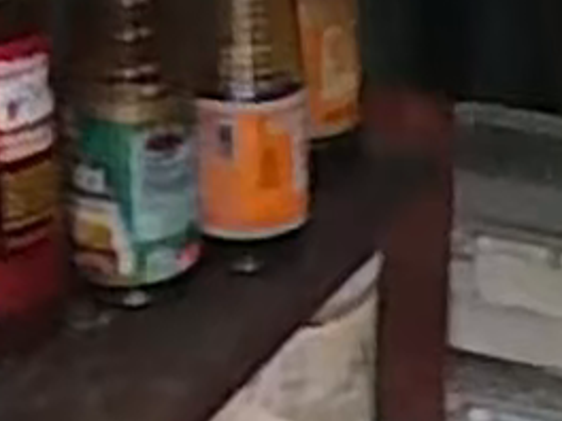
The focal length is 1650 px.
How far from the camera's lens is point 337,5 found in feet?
1.95

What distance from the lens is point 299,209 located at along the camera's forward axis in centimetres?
54.3

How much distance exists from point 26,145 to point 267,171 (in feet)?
0.28

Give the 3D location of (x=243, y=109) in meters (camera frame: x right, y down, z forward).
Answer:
(-0.012, -0.032, 0.525)

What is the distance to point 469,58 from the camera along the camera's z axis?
109.1 centimetres

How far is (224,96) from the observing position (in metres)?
0.53

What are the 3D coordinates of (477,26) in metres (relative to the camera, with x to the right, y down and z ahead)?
(0.126, -0.118, 1.052)

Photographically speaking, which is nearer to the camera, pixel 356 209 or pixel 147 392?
pixel 147 392

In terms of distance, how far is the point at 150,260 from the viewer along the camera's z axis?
52.3cm

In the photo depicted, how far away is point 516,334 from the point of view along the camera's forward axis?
28.39 inches

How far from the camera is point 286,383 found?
616 mm

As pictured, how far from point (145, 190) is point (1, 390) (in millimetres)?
76

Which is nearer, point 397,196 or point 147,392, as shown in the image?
point 147,392

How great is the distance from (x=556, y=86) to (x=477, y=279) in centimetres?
42.4

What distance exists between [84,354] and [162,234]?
4.6 centimetres

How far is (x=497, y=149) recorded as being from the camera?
80.6 cm

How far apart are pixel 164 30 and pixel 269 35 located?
0.04 metres

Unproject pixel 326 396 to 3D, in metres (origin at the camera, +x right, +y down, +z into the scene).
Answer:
(0.017, 0.070, 0.630)

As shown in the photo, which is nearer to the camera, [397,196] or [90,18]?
[90,18]

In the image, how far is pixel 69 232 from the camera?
516mm
